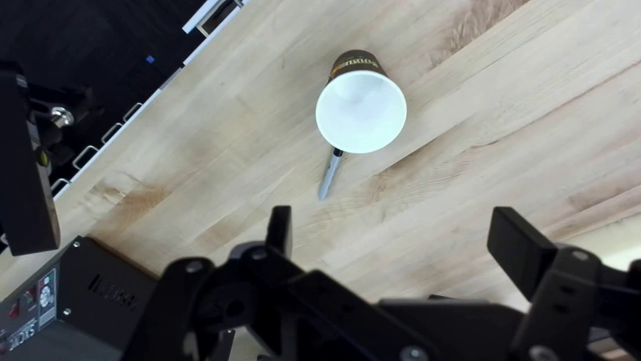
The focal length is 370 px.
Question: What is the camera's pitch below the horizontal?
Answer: 53°

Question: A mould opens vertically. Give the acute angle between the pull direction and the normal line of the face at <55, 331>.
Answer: 6°

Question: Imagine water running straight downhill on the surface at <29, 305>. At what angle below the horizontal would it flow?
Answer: 67°

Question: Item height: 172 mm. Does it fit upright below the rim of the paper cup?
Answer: No

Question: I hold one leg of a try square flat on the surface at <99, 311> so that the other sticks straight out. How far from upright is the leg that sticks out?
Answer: 90°

